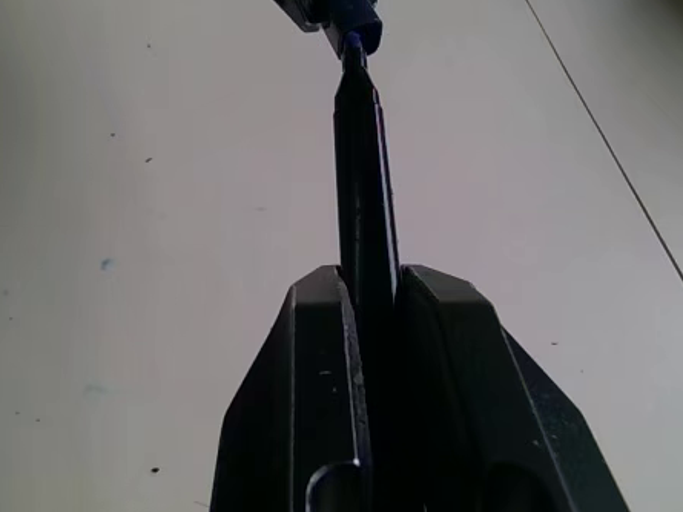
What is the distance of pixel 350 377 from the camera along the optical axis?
0.066 m

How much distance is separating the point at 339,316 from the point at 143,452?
0.119m

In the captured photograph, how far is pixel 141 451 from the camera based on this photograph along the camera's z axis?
0.553 ft

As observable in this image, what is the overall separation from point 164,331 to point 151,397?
0.021 metres

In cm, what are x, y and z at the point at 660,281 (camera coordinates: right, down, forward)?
(13.1, 1.0, 26.2)

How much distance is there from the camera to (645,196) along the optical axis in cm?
28.4

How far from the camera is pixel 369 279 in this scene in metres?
0.090

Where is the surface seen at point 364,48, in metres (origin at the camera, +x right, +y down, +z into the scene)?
(0.004, -0.040, 0.117)

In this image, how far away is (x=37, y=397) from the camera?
16.7 cm

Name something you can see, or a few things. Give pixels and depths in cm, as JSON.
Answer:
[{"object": "slim dark marker", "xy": [364, 180], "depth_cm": 10.1}, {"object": "cap", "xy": [350, 14], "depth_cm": 11.7}]

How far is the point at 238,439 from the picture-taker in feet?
0.206

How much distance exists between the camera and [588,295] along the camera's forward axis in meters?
0.247

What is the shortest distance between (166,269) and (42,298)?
4.0 cm

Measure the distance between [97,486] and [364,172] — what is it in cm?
12.1

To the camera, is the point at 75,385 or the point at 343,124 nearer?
the point at 343,124

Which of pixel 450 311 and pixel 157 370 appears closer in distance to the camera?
pixel 450 311

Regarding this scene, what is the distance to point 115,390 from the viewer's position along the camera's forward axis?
17.5cm

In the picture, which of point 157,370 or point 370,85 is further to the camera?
point 157,370
